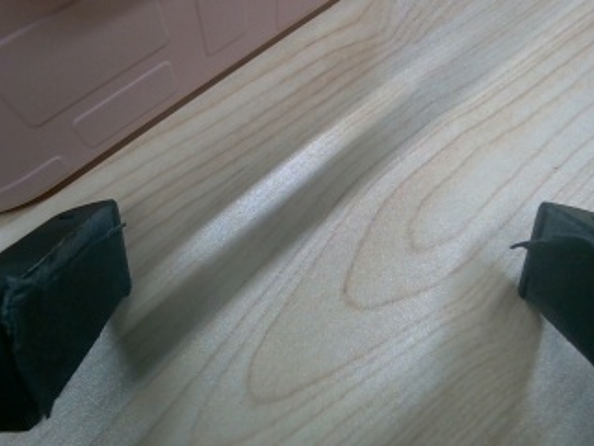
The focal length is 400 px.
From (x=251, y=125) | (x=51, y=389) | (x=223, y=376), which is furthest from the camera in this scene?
(x=251, y=125)

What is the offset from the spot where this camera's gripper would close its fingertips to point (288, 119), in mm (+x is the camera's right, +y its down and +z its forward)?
(-11, -31, 3)

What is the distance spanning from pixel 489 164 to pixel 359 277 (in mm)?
49

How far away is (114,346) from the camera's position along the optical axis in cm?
9.1

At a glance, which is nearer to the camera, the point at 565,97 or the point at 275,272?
the point at 275,272

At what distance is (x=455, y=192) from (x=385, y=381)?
5.2 centimetres

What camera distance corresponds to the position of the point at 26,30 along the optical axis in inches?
2.69

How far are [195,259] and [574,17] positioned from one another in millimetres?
142

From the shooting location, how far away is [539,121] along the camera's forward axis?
0.116 m

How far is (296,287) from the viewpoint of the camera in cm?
9.7

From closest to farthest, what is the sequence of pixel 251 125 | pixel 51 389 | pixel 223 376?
pixel 51 389 → pixel 223 376 → pixel 251 125

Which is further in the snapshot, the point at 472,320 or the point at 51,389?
the point at 472,320

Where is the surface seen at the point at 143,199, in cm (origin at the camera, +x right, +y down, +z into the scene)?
(-4.0, -0.6, 10.5)

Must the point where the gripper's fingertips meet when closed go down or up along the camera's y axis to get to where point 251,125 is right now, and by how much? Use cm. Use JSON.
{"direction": "up", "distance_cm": 3.0}

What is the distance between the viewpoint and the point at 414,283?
0.098 metres

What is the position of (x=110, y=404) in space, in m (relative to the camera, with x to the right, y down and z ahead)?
(-0.041, 0.039, 0.087)

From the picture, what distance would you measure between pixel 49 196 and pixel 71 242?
0.047 metres

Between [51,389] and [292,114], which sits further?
[292,114]

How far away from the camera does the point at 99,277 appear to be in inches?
2.94

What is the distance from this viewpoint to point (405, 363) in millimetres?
91

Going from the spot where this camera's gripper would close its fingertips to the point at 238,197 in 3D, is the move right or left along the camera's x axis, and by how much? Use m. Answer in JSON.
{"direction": "left", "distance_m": 0.024}

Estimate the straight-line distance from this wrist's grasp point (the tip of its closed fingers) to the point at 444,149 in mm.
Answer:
39

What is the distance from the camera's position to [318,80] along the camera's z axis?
12.0 cm

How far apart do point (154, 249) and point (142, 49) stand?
4.7 cm

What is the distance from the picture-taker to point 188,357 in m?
0.091

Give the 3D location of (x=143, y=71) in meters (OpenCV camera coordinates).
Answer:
(-0.036, -0.036, 0.094)

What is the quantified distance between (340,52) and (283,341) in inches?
3.44
